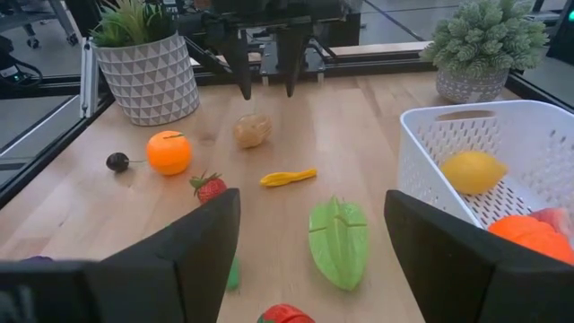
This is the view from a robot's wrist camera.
<question>Looking at this photo, which side of the strawberry at <210, 187> holds the lemon, left or right?
A: left
B: right</question>
<answer>B</answer>
<question>Knock the pumpkin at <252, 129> into the lemon: which way does the lemon go on camera, left or right?
A: right
B: left</question>
<answer>A</answer>
<question>A graduated filter darkens the photo progressively toward its bottom edge. Which of the pumpkin or the strawberry at <210, 187> gets darkened more?
A: the strawberry
B: the pumpkin</question>
<answer>A</answer>
<question>Would a line sliding down from the top of the photo reach the pumpkin before the strawberry at <210, 187>?
A: yes
B: no</question>
<answer>A</answer>
